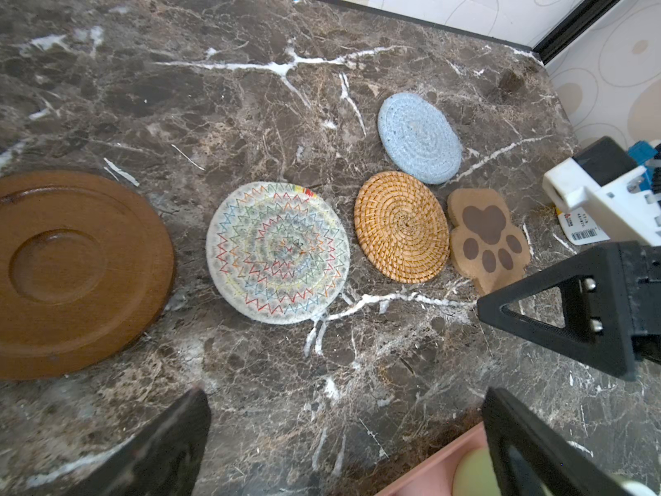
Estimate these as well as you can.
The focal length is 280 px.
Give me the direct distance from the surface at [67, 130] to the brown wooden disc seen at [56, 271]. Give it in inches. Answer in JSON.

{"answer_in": 3.6}

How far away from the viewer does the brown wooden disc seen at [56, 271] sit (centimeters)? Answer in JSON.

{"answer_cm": 16.4}

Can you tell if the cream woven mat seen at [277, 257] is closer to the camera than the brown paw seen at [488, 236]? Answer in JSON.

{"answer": true}

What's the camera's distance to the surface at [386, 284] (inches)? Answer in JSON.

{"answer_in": 9.6}

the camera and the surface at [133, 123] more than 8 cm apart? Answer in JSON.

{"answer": true}

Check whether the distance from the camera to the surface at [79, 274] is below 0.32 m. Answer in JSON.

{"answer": true}

